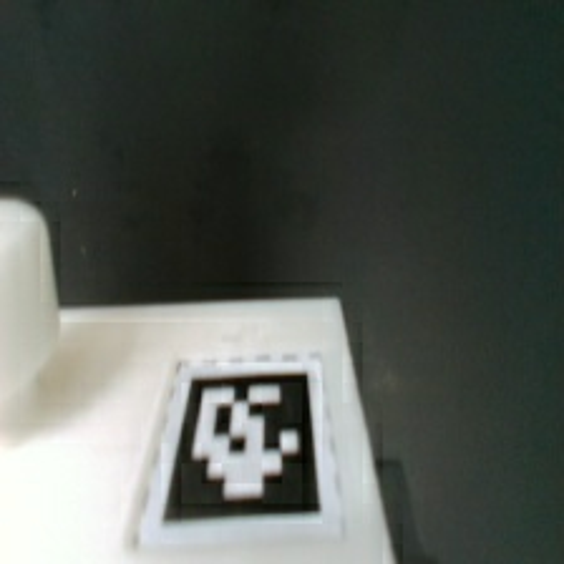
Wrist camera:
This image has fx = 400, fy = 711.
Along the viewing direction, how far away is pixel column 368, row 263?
13.7 centimetres

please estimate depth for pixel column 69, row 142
12.7 centimetres

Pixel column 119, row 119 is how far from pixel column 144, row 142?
0.8 centimetres

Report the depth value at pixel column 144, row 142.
12.8 centimetres

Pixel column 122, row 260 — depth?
13.6 centimetres

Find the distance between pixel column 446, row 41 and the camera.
12.3 centimetres

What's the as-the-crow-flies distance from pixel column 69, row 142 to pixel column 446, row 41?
12.0 centimetres

